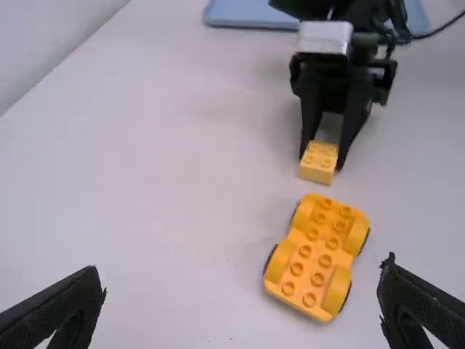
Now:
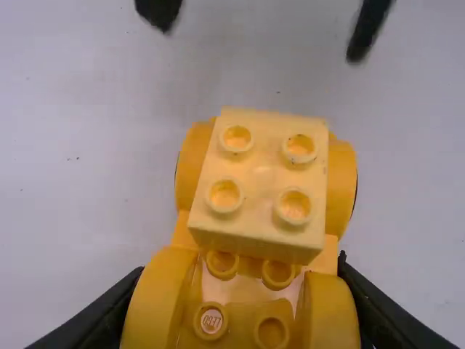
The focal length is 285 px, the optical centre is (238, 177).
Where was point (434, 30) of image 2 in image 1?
[386, 129]
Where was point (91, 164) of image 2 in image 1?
[225, 184]
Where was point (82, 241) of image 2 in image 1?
[226, 214]
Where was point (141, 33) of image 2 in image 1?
[239, 125]
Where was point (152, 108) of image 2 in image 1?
[249, 161]
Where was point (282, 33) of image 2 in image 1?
hidden
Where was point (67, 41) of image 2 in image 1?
[204, 127]
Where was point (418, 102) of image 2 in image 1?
[374, 164]
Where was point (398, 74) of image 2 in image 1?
[365, 150]
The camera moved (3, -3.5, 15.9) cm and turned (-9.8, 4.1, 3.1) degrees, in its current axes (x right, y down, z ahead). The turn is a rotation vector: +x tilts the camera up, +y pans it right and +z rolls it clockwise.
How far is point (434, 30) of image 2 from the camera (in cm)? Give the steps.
In image 1: (386, 129)
Lens distortion: small
Corrected for the turn = (386, 129) rotated by (9.8, -4.1, -3.1) degrees = (363, 72)
Parallax in x = 363 - 434 = -71 px
Pixels from centre = 363 - 238 = 125 px
Depth = (focal length * move right - pixels from centre * move ahead) / parallax = (285 * 3 - 125 * 15.9) / (-71) = (855 - 1987.5) / (-71) = -1132.5 / (-71) = 16.0 cm
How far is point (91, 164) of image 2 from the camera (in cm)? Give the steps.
In image 1: (225, 184)
Lens distortion: small
Corrected for the turn = (225, 184) rotated by (9.8, -4.1, -3.1) degrees = (203, 136)
Parallax in x = 203 - 91 = 112 px
Pixels from centre = 203 - 238 = -35 px
Depth = (focal length * move right - pixels from centre * move ahead) / parallax = (285 * 3 - (-35) * 15.9) / 112 = (855 - (-556.5)) / 112 = 1411.5 / 112 = 12.6 cm
